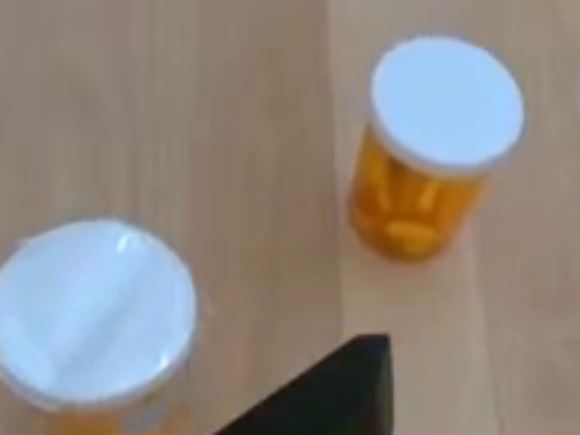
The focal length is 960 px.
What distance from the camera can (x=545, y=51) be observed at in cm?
36.5

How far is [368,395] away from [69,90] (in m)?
0.265

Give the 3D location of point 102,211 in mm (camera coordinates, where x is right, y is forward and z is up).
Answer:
(-56, 315, 2)

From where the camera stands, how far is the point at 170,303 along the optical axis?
0.759 ft

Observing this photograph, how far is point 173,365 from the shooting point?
8.87 inches

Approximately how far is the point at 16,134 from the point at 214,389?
106 mm

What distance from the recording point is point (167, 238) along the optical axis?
0.312 meters

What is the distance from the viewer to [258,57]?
0.349 metres

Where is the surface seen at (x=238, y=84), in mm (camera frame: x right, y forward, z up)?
(-16, 343, 46)

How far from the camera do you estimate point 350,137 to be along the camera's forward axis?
13.26 inches

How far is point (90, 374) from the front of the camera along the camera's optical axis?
0.222 metres

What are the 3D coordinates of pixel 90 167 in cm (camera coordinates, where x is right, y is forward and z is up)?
(-6.1, 32.2, 1.6)

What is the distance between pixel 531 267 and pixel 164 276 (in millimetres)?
138

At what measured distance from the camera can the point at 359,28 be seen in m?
0.361

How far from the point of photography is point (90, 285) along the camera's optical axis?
0.232 m
